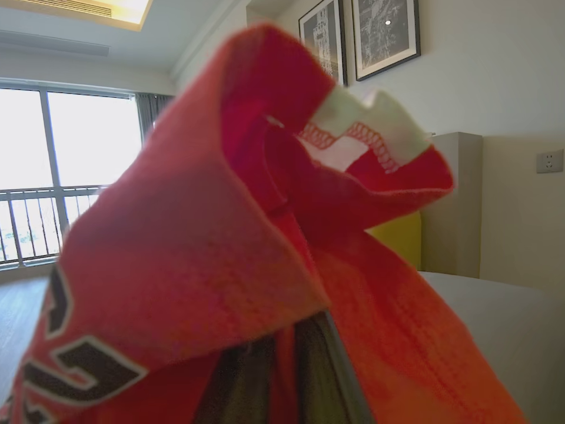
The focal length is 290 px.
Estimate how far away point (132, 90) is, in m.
3.14
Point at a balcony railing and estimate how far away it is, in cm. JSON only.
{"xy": [5, 225], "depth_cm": 272.1}
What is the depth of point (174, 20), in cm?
247.3
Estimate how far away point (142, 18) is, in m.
2.46
